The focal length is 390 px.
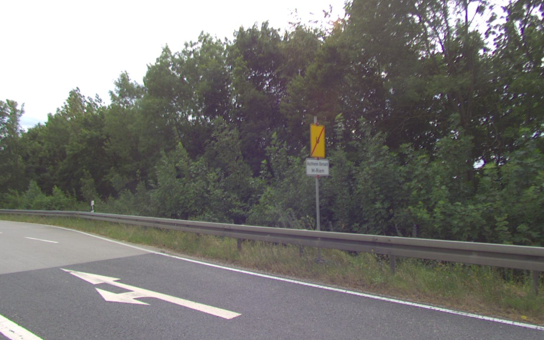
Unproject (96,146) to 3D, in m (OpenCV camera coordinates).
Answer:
(-15.90, -2.11, 34.37)

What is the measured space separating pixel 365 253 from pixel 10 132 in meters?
37.7

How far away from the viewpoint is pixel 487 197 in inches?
313

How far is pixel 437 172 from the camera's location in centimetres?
847

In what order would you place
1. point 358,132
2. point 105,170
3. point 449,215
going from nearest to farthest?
point 449,215
point 358,132
point 105,170

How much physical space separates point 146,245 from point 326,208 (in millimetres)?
5373

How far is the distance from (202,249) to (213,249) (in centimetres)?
34

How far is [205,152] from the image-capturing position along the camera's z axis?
2183 cm

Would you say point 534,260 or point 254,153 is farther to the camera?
point 254,153

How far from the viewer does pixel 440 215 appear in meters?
7.94

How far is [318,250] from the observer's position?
8456mm

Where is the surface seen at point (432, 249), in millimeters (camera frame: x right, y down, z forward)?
(2416, 1183, 6064)

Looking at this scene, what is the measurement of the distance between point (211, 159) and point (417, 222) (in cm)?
1191

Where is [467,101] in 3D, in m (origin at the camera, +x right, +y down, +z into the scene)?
(8.20, -2.78, 17.29)

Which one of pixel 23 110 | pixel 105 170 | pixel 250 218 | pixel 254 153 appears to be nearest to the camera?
pixel 250 218

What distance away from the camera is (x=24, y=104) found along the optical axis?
37.7 meters

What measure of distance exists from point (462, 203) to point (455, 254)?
3.27 meters

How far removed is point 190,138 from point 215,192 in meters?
11.4

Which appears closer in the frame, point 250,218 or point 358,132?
point 250,218

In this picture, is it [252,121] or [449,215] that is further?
[252,121]

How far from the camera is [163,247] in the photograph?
34.8ft

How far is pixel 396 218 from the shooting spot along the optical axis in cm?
860

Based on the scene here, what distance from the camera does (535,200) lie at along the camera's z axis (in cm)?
715
